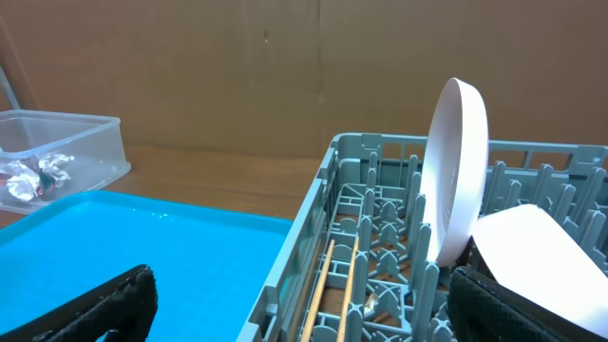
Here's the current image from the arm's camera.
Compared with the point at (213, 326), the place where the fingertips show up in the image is higher.
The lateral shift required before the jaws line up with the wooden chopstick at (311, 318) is 0.8 centimetres right.
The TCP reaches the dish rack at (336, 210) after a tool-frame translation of 5.0 centimetres right, 16.9 centimetres down and 31.3 centimetres forward.
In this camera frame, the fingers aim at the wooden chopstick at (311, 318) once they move down.
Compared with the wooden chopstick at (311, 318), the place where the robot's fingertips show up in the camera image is higher.
